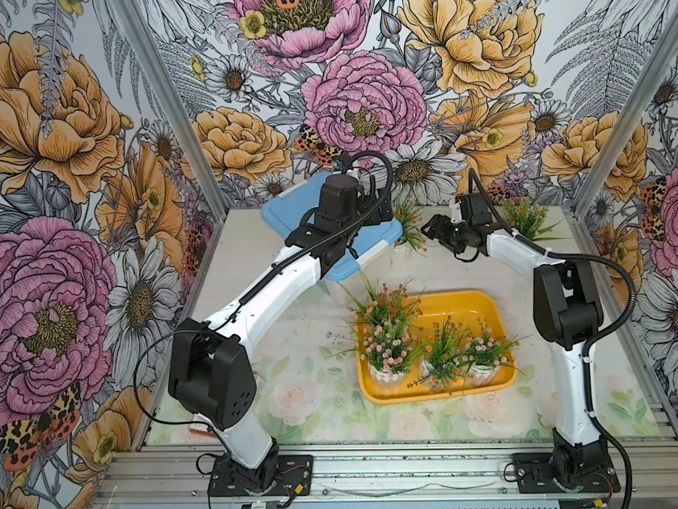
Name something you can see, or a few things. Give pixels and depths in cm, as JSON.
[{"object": "orange flower potted plant", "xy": [444, 358], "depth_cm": 75.9}, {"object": "green grass potted plant", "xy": [535, 221], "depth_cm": 99.4}, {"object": "red flower potted plant", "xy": [399, 302], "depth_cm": 87.8}, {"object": "large pink potted gypsophila", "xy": [387, 345], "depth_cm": 78.3}, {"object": "pink flower potted plant", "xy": [485, 355], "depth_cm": 77.0}, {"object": "yellow plastic tray", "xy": [470, 310], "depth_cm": 97.5}]
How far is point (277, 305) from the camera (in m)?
0.523
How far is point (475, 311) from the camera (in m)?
0.984
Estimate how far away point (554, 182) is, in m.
1.207
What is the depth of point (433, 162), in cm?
114.9
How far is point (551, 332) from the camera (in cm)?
60.8
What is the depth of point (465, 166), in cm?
116.5
